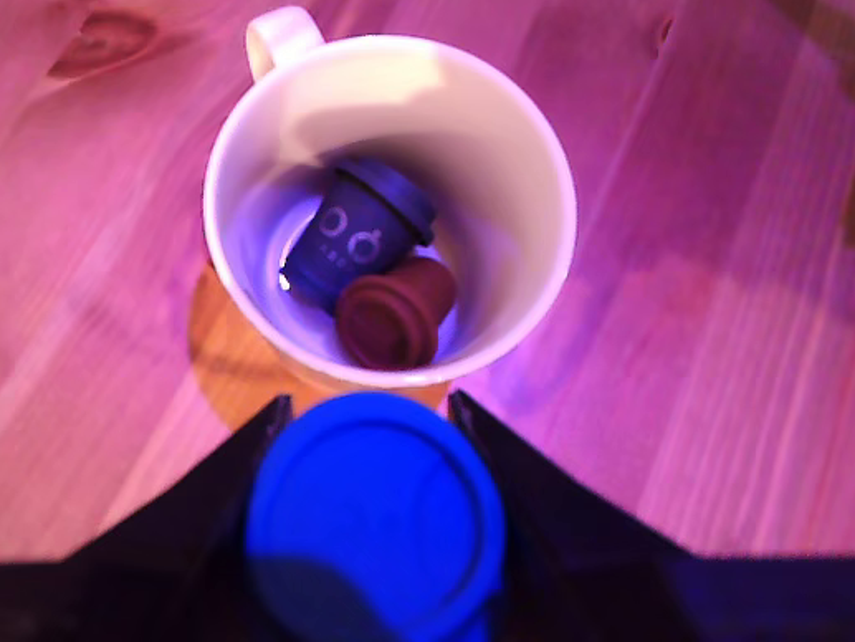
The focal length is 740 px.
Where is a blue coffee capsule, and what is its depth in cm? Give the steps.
Pixel: (374, 215)
Edge pixels: (326, 309), (399, 174)
Span in pixels = √((399 - 326)² + (309 - 174)²) = 153 px
Actual span ≈ 4.4 cm
Depth = focal length × actual span / span in pixels = 740 × 4.4 / 153 = 21.3 cm
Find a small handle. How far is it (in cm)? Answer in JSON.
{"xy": [283, 33], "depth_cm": 18.7}
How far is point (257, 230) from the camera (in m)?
0.214
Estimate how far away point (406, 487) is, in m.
0.088
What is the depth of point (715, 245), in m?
0.252
